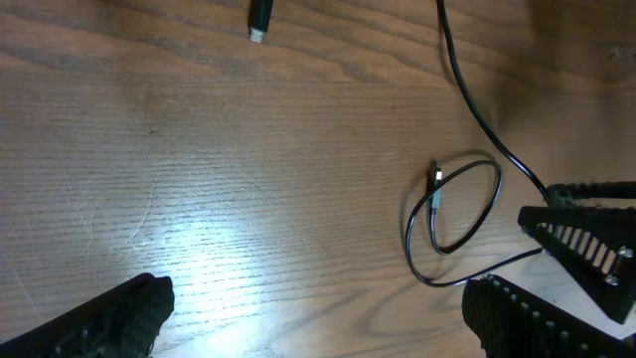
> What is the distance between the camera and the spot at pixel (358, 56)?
about 220 mm
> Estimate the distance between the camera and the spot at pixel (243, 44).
about 189 mm
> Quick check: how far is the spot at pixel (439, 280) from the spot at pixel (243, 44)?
about 289 mm
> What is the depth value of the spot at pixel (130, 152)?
about 182 mm
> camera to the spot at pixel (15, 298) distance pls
about 182 mm
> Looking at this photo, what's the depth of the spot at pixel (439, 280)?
about 334 mm
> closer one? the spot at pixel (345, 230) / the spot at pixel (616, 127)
the spot at pixel (345, 230)
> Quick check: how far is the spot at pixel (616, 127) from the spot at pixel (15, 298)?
about 576 mm
